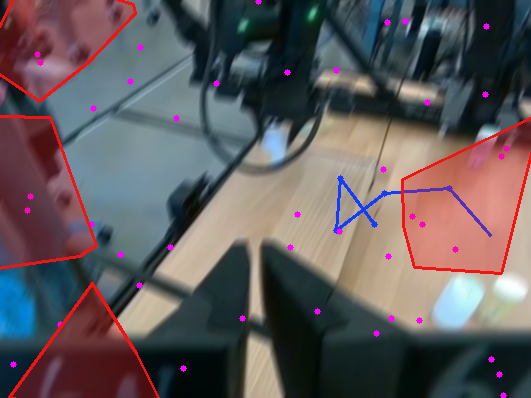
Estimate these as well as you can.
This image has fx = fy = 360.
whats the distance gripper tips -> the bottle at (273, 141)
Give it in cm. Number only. 43.9
